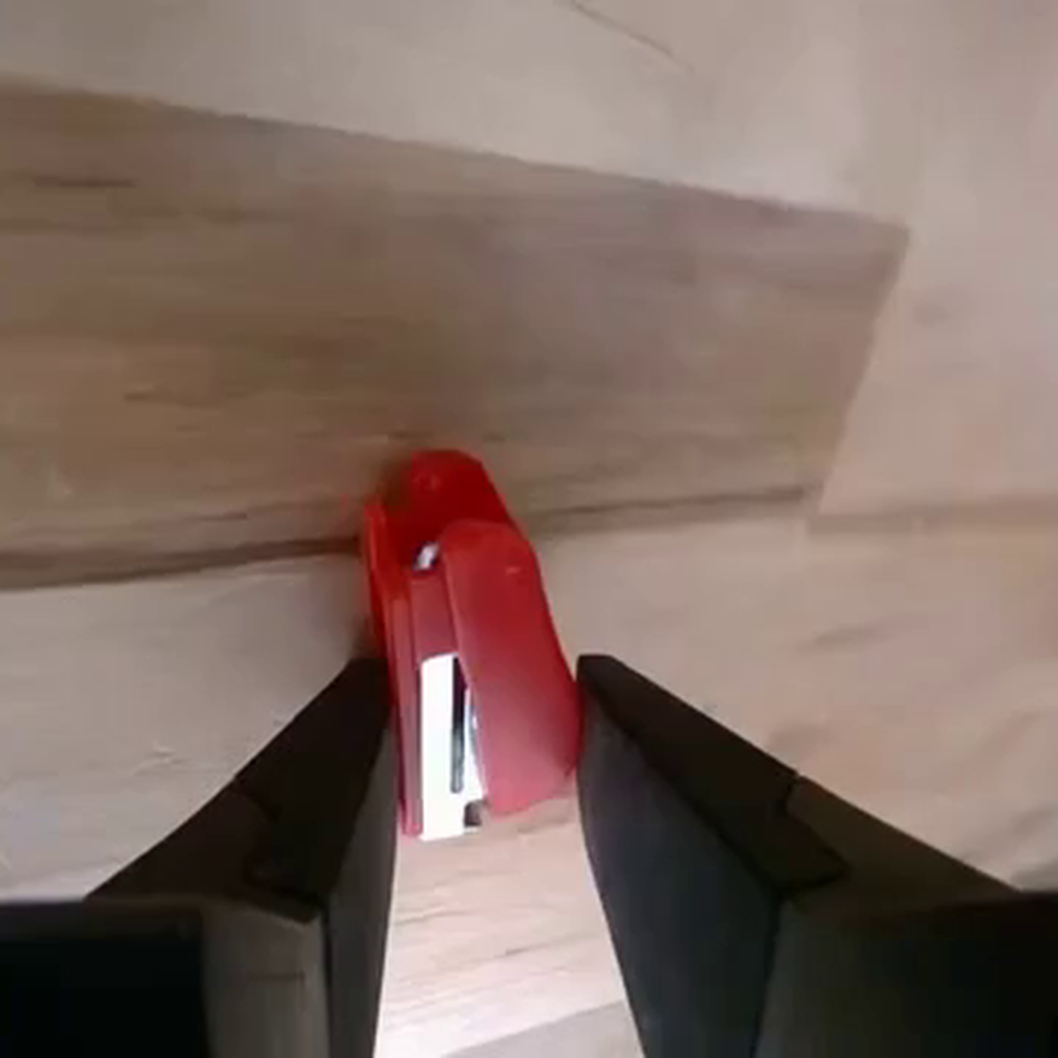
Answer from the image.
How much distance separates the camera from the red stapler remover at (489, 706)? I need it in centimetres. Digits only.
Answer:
8.9
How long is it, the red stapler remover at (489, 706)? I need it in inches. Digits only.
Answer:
1.5
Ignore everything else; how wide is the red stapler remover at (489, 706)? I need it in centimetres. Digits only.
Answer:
1.6
